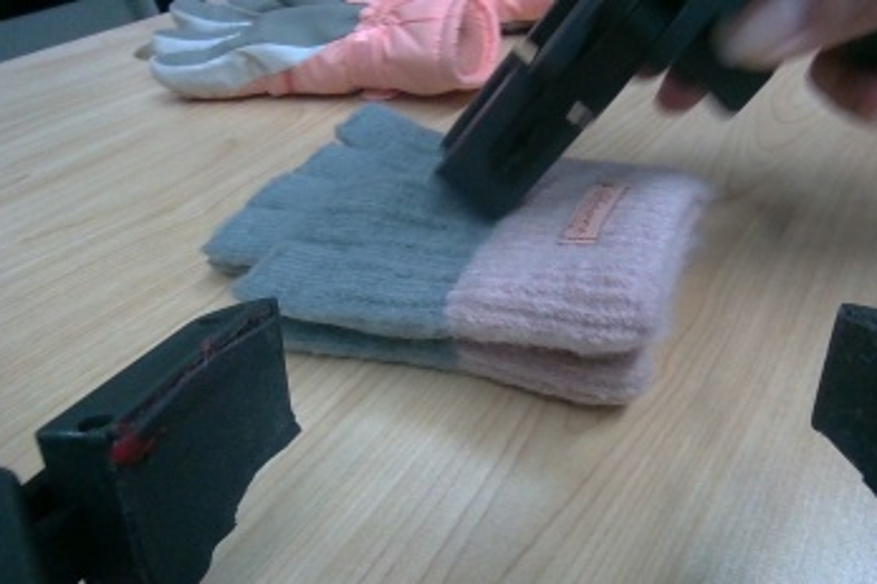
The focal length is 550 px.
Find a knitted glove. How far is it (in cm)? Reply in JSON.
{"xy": [327, 46], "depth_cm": 28.3}
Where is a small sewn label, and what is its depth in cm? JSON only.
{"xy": [592, 213], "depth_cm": 15.5}
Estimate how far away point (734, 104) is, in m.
0.151
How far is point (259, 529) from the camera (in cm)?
12.8
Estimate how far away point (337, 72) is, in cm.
28.5
